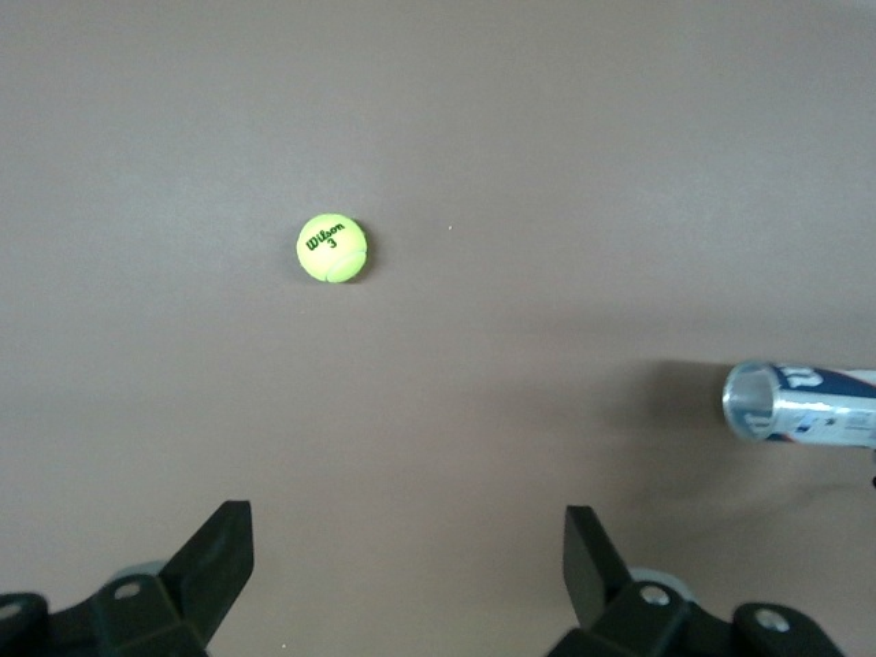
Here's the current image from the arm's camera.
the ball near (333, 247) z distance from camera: 51 cm
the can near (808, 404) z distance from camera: 51 cm
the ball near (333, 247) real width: 7 cm
